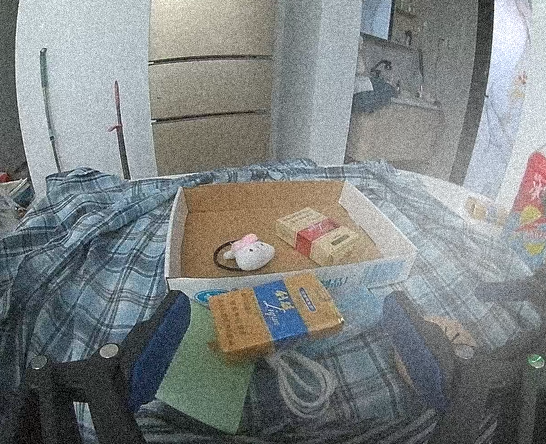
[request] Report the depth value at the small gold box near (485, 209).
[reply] 39.7 centimeters
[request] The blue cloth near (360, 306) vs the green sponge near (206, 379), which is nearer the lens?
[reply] the green sponge
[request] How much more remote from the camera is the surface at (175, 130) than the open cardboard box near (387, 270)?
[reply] 81.8 centimeters
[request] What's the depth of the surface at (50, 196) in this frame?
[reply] 32.1 centimeters
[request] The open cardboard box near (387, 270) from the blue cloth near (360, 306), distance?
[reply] 6.1 centimeters
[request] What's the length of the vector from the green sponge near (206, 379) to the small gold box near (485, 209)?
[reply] 50.5 centimeters
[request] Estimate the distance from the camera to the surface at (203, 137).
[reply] 112.8 centimeters
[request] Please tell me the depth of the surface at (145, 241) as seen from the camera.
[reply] 31.4 centimeters
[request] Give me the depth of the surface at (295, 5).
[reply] 124.3 centimeters
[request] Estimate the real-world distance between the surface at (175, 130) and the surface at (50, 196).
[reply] 82.8 centimeters
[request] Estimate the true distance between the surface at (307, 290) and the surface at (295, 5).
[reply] 165.8 centimeters
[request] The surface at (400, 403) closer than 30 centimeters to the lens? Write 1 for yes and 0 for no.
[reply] 1
